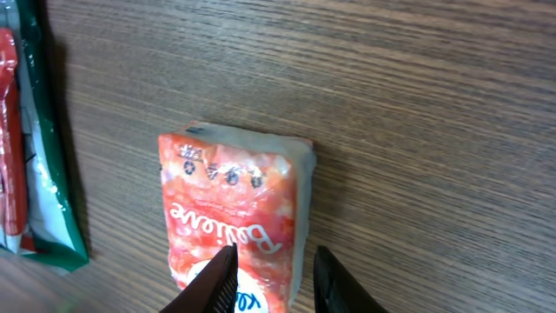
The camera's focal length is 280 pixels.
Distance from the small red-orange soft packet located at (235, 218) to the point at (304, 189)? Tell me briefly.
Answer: Somewhere around 25 millimeters.
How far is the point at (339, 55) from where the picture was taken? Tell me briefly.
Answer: Estimated at 94 millimeters.
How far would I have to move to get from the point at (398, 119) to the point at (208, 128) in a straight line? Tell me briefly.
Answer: Roughly 70 millimeters in a straight line.
